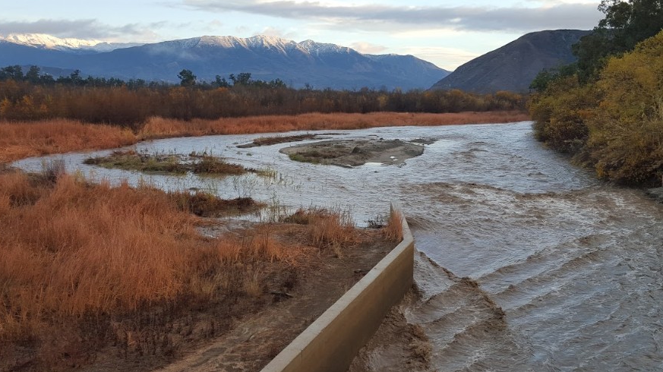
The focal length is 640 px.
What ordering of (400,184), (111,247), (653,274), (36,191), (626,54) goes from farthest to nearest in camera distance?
(626,54), (400,184), (36,191), (653,274), (111,247)

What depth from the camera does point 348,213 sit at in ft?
44.0

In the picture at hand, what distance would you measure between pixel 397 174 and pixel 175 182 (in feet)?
26.6

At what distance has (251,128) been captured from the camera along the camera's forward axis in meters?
42.5

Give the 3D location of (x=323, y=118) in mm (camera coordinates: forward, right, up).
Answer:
(49782, -588, 5203)

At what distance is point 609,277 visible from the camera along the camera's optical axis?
34.9 feet

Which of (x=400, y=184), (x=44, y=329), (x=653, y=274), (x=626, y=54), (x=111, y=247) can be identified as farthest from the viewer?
(x=626, y=54)

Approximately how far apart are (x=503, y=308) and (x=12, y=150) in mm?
23150

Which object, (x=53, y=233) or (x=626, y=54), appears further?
(x=626, y=54)

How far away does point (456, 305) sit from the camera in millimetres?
9031

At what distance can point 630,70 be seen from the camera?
2275 centimetres

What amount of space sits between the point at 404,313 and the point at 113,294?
3792 millimetres

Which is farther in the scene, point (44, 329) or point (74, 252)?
point (74, 252)

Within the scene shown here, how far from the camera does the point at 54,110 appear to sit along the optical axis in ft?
124

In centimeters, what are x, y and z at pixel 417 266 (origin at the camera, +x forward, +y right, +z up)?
(1088, 147, -139)

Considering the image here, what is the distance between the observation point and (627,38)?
114ft

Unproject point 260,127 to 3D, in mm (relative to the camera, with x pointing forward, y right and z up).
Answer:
(43166, -4761, 3951)

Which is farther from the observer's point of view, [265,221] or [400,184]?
[400,184]

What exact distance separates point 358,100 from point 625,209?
52.1 m

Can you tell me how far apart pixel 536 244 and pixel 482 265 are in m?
2.11

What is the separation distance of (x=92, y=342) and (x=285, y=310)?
217 cm

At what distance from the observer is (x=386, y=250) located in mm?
10208

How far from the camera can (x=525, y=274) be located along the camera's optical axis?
10.6 m
